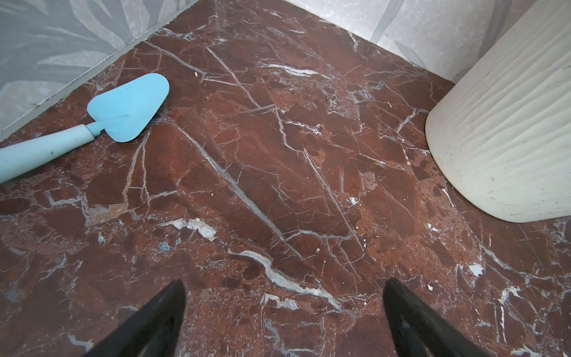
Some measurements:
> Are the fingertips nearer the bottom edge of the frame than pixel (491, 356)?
No.
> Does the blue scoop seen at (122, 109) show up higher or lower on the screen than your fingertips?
The blue scoop seen at (122, 109) is higher in the image.
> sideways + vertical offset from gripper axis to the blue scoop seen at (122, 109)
Go 18.8 cm left and 4.9 cm up.
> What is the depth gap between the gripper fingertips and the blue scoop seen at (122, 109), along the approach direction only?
18.5 cm.
